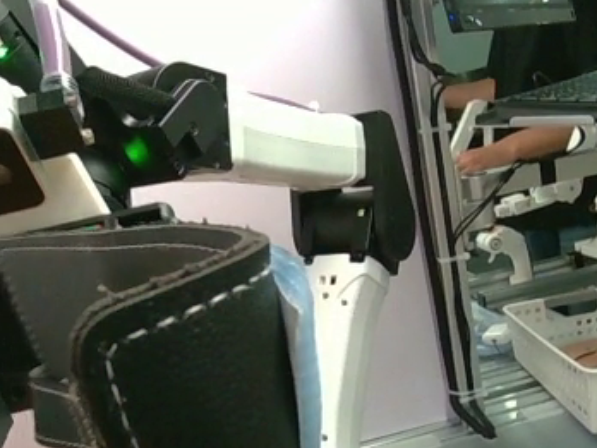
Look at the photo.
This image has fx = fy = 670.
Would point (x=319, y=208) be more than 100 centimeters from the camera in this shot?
No.
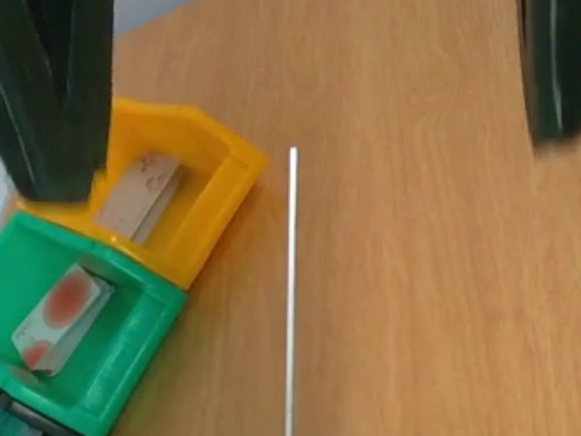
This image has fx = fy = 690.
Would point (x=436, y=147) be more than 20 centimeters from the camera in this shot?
Yes.
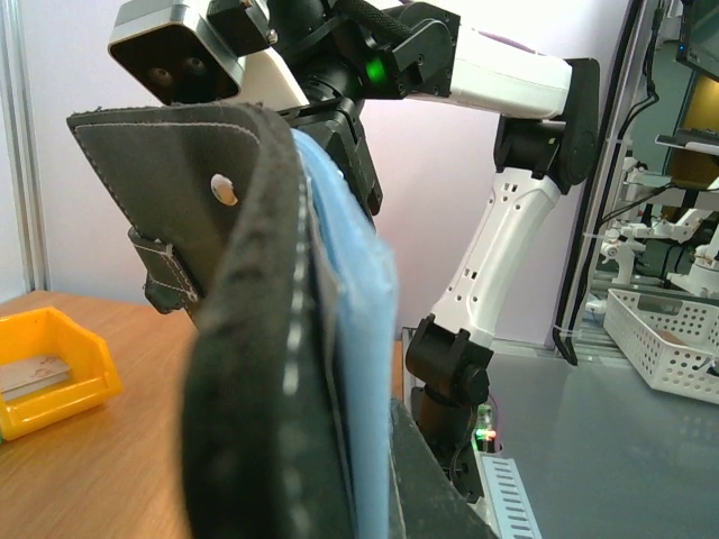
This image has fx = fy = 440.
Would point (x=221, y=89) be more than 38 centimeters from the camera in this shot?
No.
